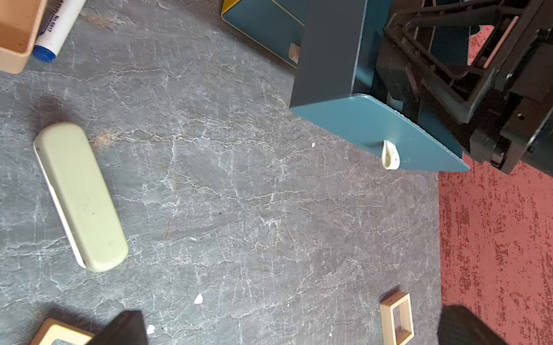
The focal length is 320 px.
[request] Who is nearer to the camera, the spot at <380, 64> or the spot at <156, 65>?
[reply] the spot at <380, 64>
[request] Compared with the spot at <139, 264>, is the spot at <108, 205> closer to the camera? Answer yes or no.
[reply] yes
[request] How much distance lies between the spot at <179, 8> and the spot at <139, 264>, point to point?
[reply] 9.6 in
